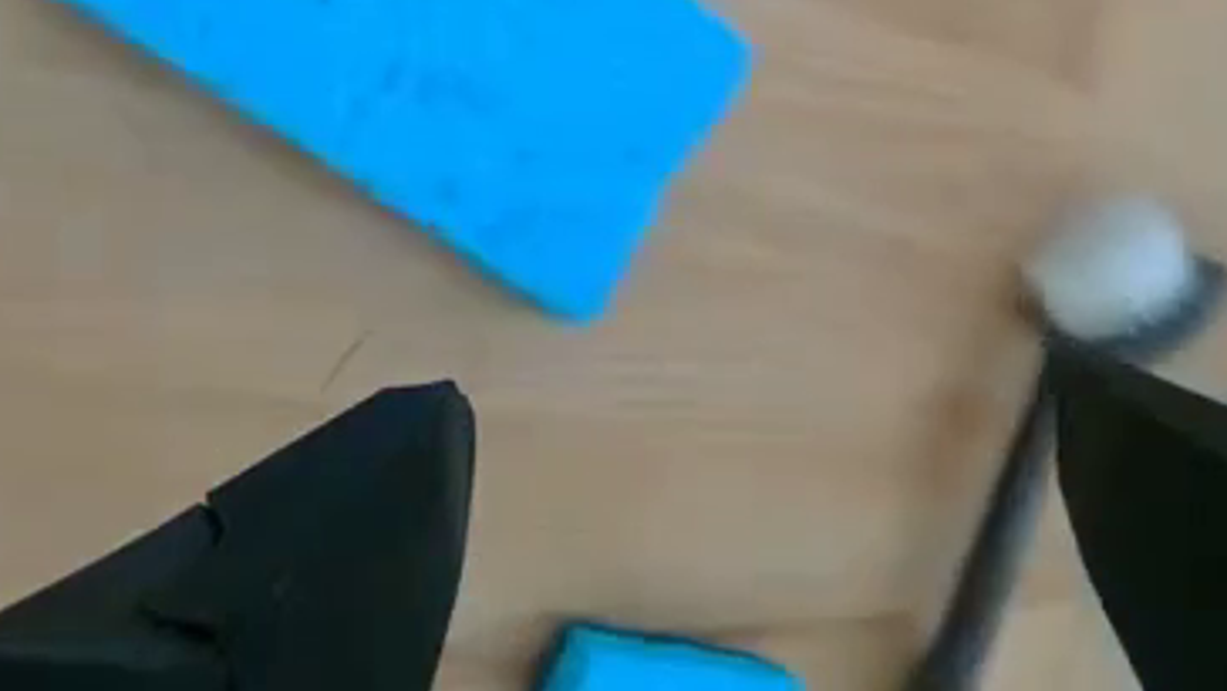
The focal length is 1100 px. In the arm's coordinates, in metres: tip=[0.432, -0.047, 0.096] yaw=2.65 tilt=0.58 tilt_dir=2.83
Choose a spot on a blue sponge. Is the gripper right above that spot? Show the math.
Blue sponge: pixel (396, 109)
Going straight down, the gripper lands at: (429, 211)
Error right in the image ≈ -0.004 m
Error up in the image ≈ 0.017 m
Image right, in the arm's axes = (cos(yaw), sin(yaw)) = (cos(2.65), sin(2.65)) = (-0.882, 0.472)
Image up, in the arm's axes = (-sin(yaw), cos(yaw)) = (-0.472, -0.882)
Move = error right × image right + error up × image up = -0.004 × (-0.882, 0.472) + 0.017 × (-0.472, -0.882) = (-0.004, -0.017) m
Target = tip + move = (0.432, -0.047) + (-0.004, -0.017) = (0.428, -0.064) m
Length of the move = √((-0.004)² + (-0.017)²) = 0.017 m
Lined up (within 0.02 m)? 0.017 < 0.02, so yes
